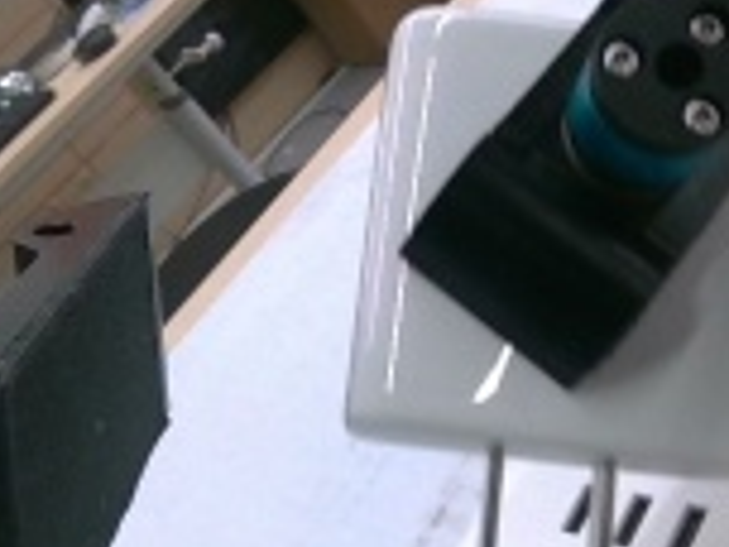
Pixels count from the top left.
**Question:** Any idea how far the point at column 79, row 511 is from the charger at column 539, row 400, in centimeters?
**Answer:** It's about 5 cm.

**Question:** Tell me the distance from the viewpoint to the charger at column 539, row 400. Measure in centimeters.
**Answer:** Approximately 11 cm.

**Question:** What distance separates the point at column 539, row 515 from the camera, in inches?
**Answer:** I'd say 10 in.

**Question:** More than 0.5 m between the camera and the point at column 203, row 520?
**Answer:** No.

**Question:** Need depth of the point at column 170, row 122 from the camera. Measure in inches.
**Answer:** The point at column 170, row 122 sits about 80 in away.

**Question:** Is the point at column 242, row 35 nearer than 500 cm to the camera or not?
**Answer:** Yes.

